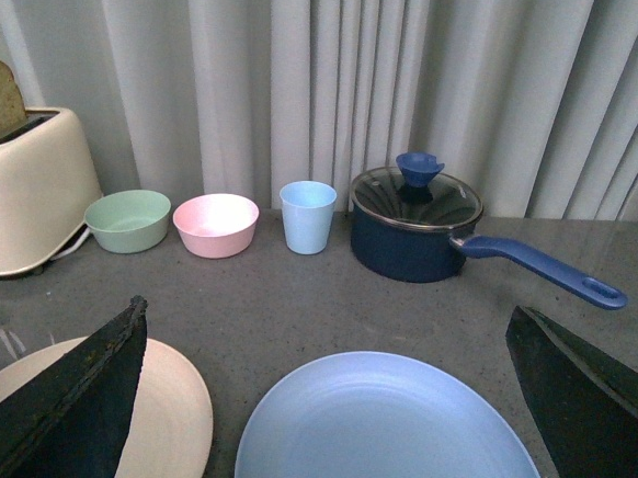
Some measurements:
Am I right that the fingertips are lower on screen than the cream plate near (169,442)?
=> No
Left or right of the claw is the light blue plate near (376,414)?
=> Right
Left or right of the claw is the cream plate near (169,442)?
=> Left
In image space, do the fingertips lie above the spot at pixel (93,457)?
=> Yes
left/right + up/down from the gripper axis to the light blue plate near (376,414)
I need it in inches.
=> 2.7 inches right / 10.6 inches down
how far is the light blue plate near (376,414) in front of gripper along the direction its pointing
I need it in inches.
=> 6.7 inches
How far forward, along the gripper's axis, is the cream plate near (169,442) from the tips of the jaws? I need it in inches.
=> 5.4 inches
